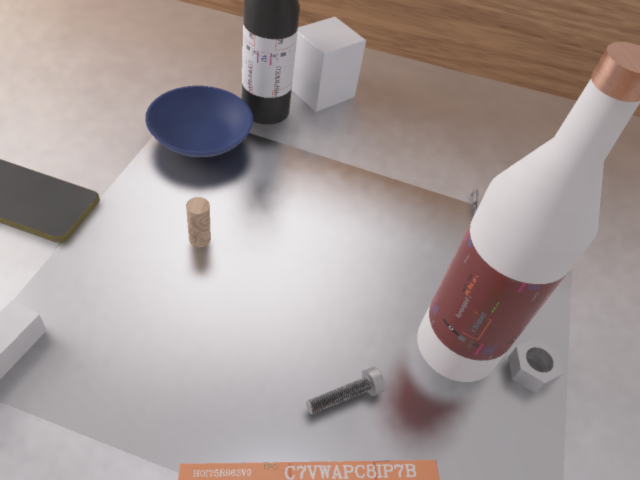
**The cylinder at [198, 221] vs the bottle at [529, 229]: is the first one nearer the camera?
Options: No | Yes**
No

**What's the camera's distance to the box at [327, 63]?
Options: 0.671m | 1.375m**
0.671m

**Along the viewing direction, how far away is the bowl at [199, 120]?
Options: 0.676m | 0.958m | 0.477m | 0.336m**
0.676m

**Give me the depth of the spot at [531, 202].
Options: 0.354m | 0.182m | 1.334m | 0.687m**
0.354m

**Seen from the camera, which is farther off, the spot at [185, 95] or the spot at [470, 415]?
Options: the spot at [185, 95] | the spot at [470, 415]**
the spot at [185, 95]

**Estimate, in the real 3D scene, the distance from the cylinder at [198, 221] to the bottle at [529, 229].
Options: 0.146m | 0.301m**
0.301m

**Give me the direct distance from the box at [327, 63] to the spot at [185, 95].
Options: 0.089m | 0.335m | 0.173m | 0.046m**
0.173m

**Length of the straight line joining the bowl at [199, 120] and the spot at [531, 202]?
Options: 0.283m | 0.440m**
0.440m

